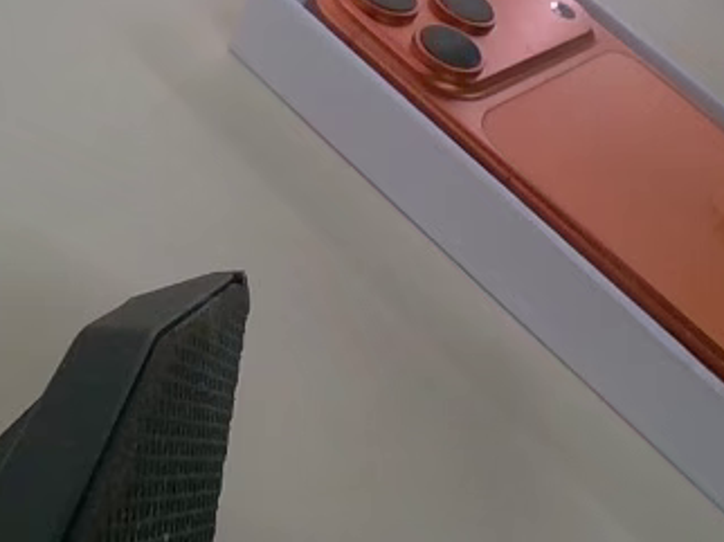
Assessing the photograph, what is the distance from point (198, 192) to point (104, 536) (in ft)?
0.353

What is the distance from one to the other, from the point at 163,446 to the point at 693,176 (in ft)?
0.508

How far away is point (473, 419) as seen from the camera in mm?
154

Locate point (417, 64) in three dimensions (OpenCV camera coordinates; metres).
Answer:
(0.012, -0.043, 0.180)

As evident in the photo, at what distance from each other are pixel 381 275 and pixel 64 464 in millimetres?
107

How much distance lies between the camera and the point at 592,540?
0.476 feet

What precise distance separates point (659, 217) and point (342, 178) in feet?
0.216

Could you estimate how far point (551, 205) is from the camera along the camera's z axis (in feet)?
0.551

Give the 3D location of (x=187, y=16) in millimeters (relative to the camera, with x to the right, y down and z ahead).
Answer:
(-39, -58, 200)

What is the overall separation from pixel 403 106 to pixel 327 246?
0.031m

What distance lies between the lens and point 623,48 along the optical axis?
0.226 meters

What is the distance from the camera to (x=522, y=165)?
17.2cm

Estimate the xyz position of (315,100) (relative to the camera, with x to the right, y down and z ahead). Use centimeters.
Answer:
(-0.9, -3.6, 18.6)

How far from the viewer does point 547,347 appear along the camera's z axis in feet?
0.562

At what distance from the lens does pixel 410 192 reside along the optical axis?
17.9 cm

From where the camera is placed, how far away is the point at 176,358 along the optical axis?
80mm

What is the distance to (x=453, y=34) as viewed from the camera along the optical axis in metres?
0.188

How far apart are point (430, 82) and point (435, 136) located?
1.5cm
